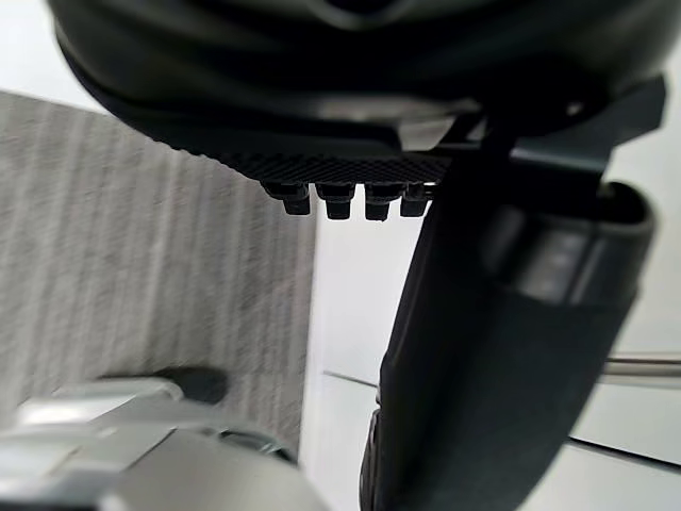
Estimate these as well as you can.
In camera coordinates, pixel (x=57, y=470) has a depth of 0.12 m.
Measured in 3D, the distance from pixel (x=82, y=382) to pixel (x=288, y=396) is 0.32 m.
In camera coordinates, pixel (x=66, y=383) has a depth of 0.48 m.
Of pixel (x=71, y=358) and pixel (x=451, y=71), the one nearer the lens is pixel (x=451, y=71).
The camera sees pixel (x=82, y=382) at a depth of 0.49 m.
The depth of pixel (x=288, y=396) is 0.59 m.
